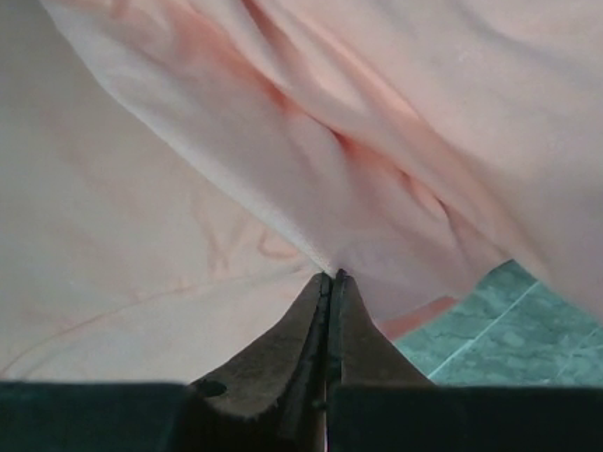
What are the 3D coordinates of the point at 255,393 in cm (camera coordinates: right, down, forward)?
(-0.6, 2.2, 7.4)

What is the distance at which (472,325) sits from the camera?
0.259m

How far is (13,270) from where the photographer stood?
0.327 m

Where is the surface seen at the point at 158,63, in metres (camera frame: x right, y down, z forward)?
(-0.058, -0.067, 0.231)

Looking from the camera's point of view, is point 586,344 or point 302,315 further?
point 586,344

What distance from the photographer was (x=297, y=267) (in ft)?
0.913

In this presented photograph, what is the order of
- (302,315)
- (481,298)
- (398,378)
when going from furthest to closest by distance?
1. (481,298)
2. (302,315)
3. (398,378)

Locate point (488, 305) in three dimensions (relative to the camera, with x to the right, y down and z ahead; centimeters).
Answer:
(8.9, 3.8, 25.4)

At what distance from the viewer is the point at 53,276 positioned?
0.320 m

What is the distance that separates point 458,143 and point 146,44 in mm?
138

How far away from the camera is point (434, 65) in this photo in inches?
9.01

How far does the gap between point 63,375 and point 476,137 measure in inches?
10.44

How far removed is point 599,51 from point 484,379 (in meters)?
0.158

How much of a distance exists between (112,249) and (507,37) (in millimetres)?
225

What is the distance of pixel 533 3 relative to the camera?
22.2cm

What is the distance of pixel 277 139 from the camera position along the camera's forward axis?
0.224 metres

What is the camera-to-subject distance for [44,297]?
32.5cm

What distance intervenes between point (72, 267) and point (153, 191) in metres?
0.069

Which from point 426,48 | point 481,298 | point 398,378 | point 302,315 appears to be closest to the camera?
point 398,378

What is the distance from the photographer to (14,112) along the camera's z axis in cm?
30.7

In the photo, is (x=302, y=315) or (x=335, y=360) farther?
(x=302, y=315)

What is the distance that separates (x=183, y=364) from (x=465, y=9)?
229mm

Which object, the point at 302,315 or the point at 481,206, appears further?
the point at 481,206
